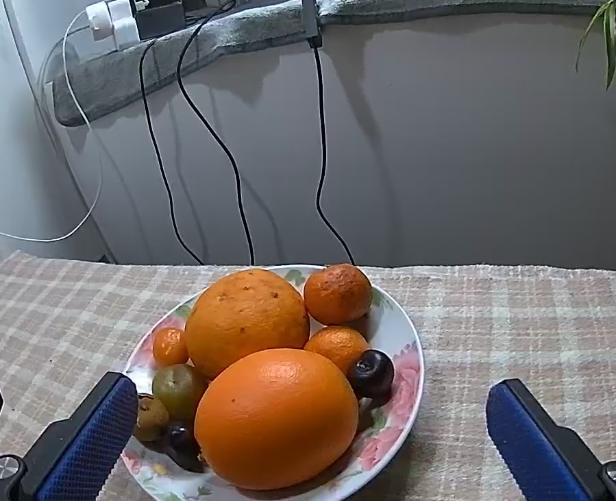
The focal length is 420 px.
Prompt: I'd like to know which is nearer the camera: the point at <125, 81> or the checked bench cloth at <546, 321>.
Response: the checked bench cloth at <546, 321>

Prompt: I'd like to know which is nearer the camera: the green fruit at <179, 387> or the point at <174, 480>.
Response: the point at <174, 480>

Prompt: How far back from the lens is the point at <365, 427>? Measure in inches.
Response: 7.7 in

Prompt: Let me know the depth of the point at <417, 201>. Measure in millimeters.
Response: 479 mm

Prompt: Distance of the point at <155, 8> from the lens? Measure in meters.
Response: 0.454 m

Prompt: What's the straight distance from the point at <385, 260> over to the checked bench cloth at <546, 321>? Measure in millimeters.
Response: 304 mm

